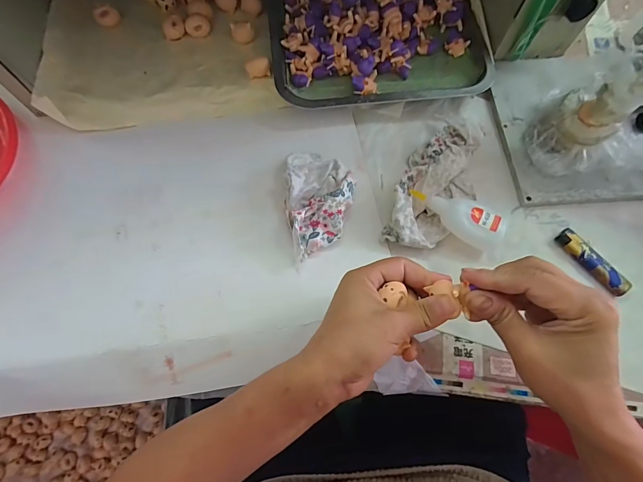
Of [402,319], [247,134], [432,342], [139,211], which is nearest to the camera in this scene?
[402,319]

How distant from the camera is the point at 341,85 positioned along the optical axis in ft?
1.42

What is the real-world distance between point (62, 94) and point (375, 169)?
36.9 cm

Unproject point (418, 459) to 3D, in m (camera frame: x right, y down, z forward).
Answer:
(0.139, 0.312, 0.504)

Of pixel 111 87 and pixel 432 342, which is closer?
pixel 432 342

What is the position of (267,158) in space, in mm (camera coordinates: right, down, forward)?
(-62, -95, 410)

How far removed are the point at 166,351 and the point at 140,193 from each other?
0.570 ft

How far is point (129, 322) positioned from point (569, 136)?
48.9 centimetres

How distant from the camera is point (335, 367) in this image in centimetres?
23.9

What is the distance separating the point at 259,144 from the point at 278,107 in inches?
2.20

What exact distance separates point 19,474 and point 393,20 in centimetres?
102.7

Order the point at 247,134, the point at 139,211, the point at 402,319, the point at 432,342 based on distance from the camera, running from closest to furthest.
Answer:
1. the point at 402,319
2. the point at 432,342
3. the point at 139,211
4. the point at 247,134

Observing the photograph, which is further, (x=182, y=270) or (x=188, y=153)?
(x=188, y=153)

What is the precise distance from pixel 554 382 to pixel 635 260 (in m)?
0.24

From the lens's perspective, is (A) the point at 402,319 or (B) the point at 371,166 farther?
(B) the point at 371,166

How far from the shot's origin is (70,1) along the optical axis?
1.471 ft

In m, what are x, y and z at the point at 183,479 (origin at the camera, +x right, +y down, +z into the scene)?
(-0.099, 0.172, 0.254)

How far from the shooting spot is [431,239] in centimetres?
36.3

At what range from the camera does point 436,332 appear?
345mm

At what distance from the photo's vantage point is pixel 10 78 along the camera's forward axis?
1.197 ft

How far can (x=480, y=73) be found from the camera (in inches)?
16.88

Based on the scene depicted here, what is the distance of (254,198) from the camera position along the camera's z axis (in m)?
0.39

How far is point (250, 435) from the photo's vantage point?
10.13 inches
